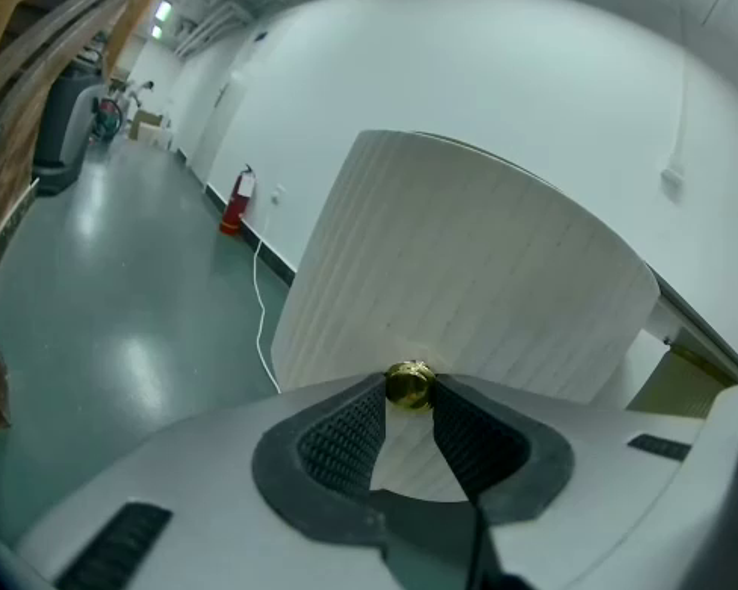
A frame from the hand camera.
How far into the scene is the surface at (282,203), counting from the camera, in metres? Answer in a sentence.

I'd estimate 1.295 m.

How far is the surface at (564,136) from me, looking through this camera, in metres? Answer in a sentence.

It's 0.528 m away.

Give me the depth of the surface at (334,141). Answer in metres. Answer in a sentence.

It's about 1.065 m away.

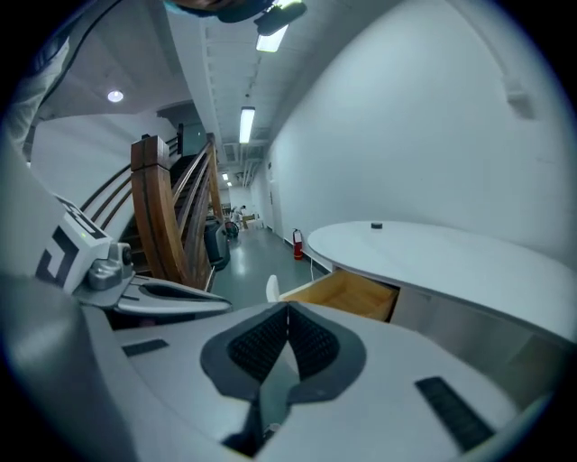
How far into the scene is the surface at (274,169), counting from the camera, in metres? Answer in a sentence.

I'd estimate 2.705 m.

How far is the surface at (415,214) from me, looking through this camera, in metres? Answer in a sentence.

It's 0.568 m away.

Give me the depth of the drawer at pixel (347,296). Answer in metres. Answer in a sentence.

It's about 0.468 m away.

